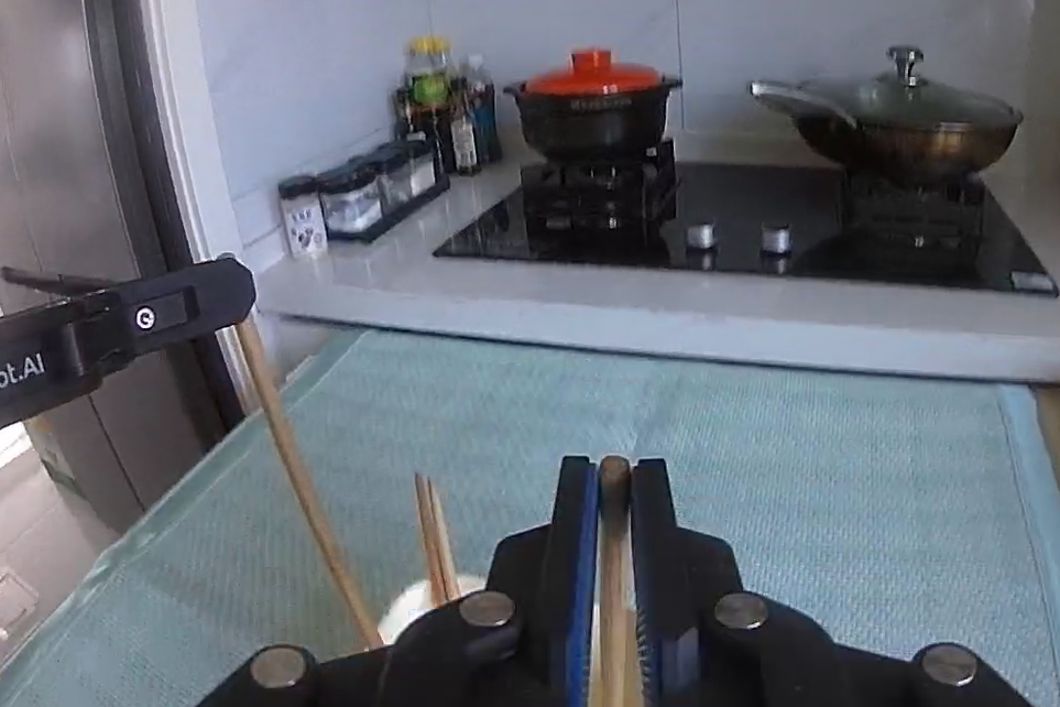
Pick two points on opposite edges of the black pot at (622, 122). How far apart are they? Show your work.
Real span ≈ 20.0 cm
Opposite edges: (521, 123), (666, 117)
Span in pixels = √((666 − 521)² + (123 − 117)²) = 145 px
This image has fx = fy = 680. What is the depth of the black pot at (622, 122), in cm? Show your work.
Distance from the camera = focal length × real span ÷ span in pixels = 680 × 20.0 ÷ 145 = 93.8 cm
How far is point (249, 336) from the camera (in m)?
0.17
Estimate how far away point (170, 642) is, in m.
0.37
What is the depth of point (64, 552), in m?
1.50
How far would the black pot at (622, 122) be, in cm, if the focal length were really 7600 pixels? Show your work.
Distance from the camera = focal length × real span ÷ span in pixels = 7600 × 20.0 ÷ 145 = 1048.3 cm
